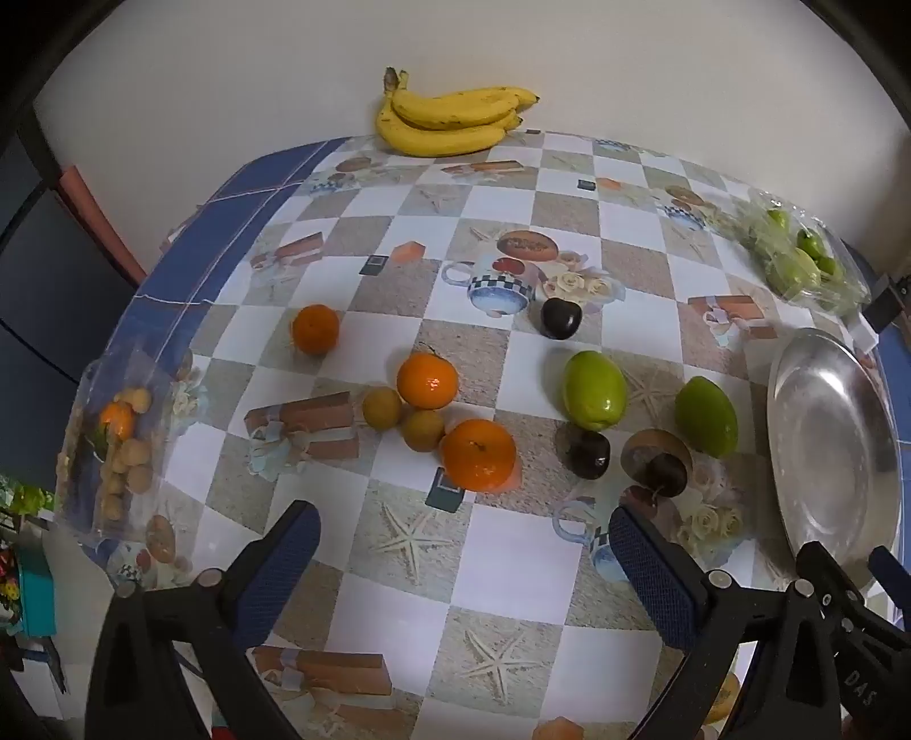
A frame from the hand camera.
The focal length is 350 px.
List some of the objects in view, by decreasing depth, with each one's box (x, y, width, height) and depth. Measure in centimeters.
yellow banana bunch: [375, 68, 163, 89], 32.6 cm
green fruit: [563, 351, 64, 80], 18.4 cm
green fruit: [675, 376, 63, 82], 17.7 cm

